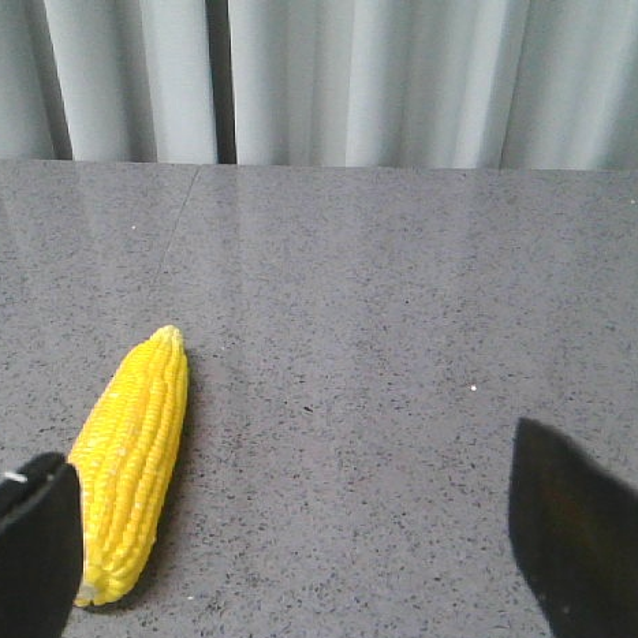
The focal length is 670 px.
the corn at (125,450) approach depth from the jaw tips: 18 cm
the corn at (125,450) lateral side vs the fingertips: left
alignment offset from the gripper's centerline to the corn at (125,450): left: 8 cm, down: 10 cm
